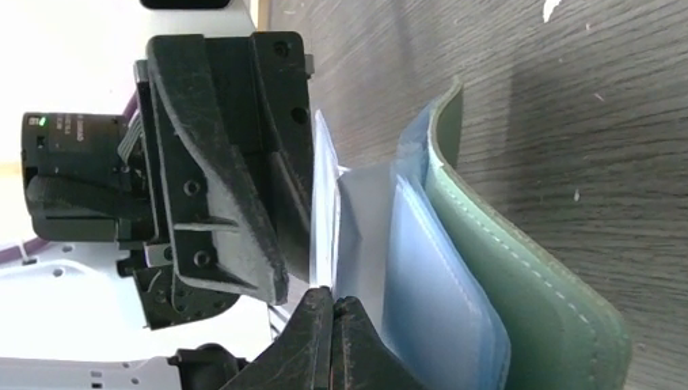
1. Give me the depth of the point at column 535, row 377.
around 10.2 cm
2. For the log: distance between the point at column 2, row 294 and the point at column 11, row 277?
around 1.2 cm
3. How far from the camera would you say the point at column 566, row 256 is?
around 20.2 cm
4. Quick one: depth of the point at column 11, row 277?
around 33.4 cm
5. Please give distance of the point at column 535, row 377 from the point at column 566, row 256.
around 11.0 cm
